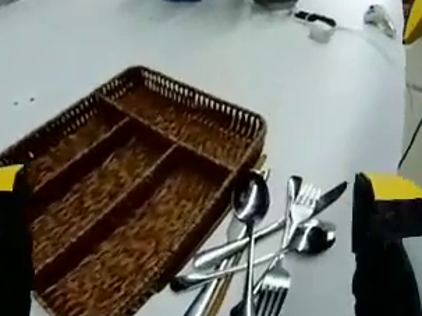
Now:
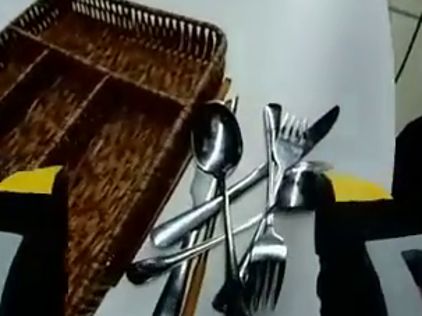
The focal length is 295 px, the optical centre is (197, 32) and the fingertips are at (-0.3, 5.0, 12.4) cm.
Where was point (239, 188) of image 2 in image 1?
[263, 233]
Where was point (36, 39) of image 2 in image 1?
[118, 107]
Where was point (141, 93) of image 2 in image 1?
[200, 159]
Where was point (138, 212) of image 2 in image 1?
[187, 242]
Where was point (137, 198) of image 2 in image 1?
[187, 232]
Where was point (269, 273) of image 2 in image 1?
[273, 298]
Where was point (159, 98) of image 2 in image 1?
[214, 163]
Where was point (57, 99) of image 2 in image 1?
[131, 155]
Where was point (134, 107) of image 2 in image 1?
[192, 168]
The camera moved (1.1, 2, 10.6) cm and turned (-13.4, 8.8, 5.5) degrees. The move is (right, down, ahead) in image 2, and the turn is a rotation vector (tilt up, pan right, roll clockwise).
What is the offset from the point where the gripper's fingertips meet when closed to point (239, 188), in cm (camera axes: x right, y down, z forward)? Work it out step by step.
Same point in image 1: (263, 233)
Lens distortion: too large to triangulate
Depth by eye ≈ 22.8 cm
Right of the camera ≈ 3.7 cm
Down from the camera ≈ 13.4 cm
From the fingertips = (right, down, depth) - fingertips = (3.7, 13.4, 22.8) - (-0.3, 5.0, 12.4) = (4.0, 8.4, 10.4) cm
Between the fingers? no
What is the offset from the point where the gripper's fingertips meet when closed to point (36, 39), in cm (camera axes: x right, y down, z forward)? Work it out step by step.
Same point in image 1: (118, 107)
Lens distortion: too large to triangulate
Depth by eye ≈ 30.4 cm
Right of the camera ≈ -18.4 cm
Down from the camera ≈ 0.8 cm
From the fingertips = (right, down, depth) - fingertips = (-18.4, 0.8, 30.4) - (-0.3, 5.0, 12.4) = (-18.1, -4.2, 18.0) cm
Between the fingers? no
